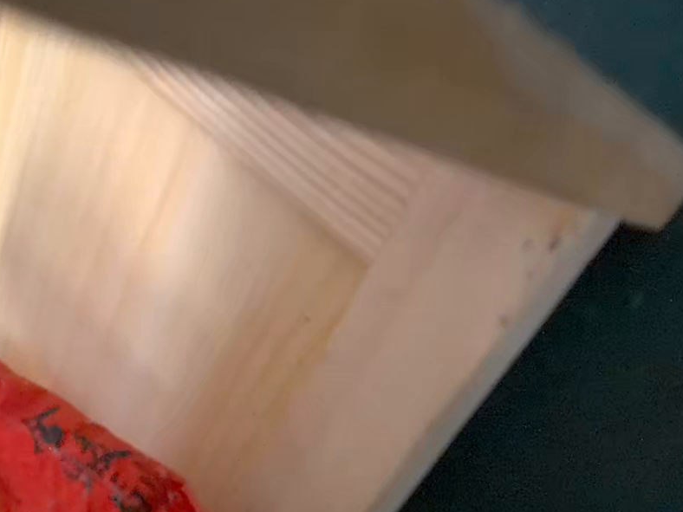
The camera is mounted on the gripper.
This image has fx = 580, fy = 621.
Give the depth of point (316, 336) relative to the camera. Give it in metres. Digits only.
0.104
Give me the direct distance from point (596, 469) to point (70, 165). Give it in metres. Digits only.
0.135
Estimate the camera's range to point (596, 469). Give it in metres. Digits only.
0.093
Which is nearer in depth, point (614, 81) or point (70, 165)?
point (614, 81)
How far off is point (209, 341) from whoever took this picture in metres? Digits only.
0.120
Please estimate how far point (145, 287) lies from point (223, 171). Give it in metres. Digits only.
0.034
